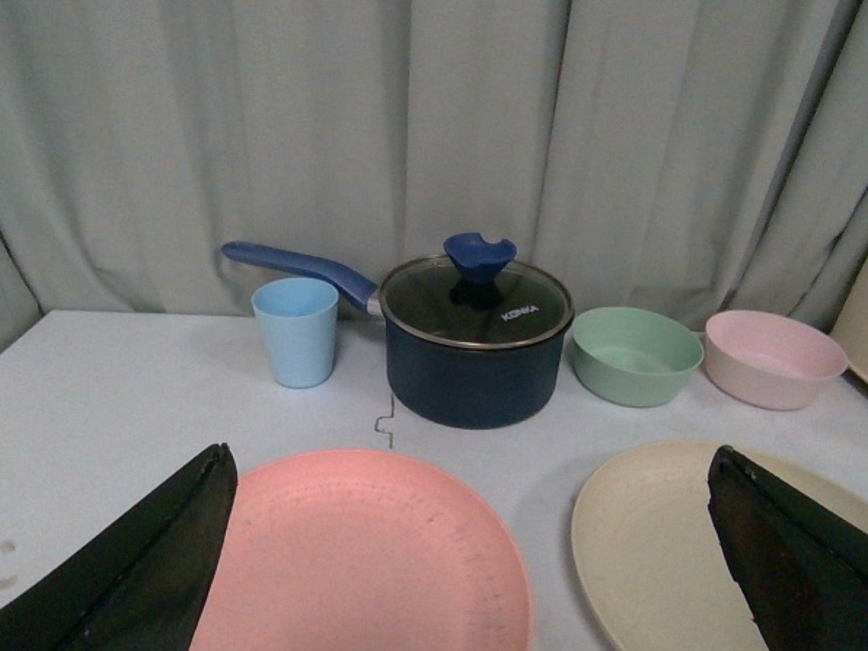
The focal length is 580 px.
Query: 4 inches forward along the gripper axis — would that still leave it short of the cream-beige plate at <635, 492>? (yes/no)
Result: Yes.
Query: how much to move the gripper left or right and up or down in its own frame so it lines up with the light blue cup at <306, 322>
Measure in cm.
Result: 9.5 left; 17.7 down
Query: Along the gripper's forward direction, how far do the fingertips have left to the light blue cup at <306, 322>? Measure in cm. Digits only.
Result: 35.9
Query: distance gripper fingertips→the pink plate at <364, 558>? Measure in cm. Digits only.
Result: 31.3
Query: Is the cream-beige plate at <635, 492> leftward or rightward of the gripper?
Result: right
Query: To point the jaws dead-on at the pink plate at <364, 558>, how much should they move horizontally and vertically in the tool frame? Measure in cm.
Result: 3.7 left; 25.5 down
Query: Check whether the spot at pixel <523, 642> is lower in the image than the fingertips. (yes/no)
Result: Yes.
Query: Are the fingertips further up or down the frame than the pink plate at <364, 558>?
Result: Up.
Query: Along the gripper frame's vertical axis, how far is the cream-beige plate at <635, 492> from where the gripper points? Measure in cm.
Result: 24.9 down
